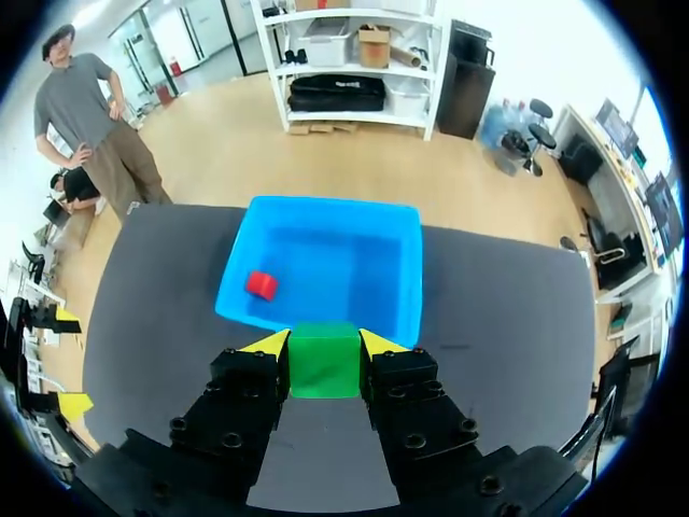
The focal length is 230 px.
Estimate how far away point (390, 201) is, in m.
1.27
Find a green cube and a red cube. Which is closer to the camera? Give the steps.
Green cube: pixel (324, 365), depth ≈ 9.8 cm
Red cube: pixel (261, 284), depth ≈ 28.4 cm
Compare the depths: 9.8 < 28.4
Answer: green cube
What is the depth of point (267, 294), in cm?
28.7
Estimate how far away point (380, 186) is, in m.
1.32
